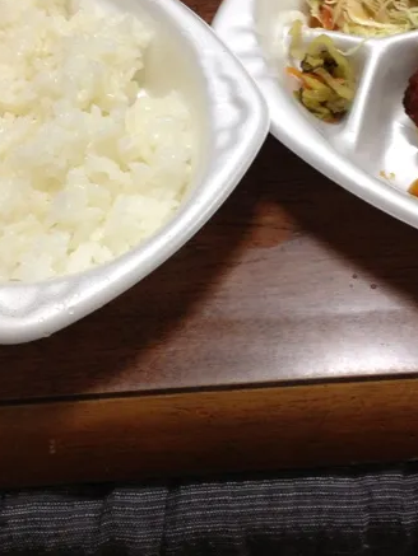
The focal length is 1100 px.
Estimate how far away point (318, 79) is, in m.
0.399
